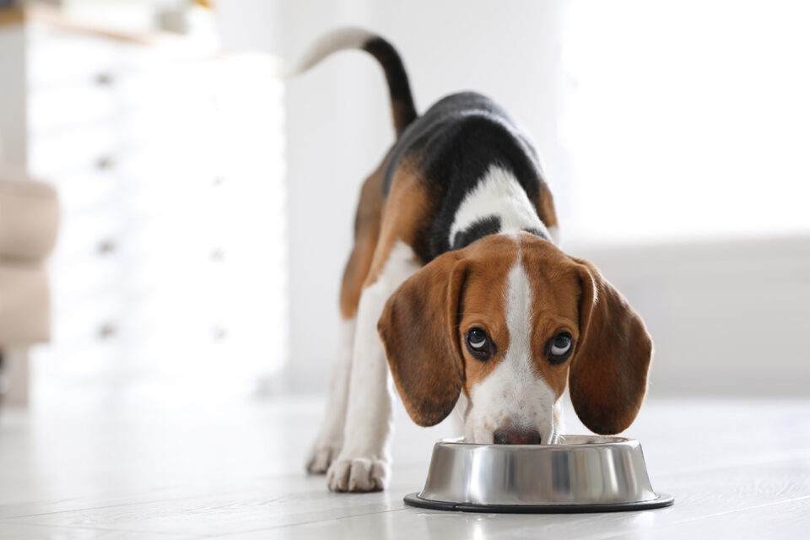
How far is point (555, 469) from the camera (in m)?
1.620
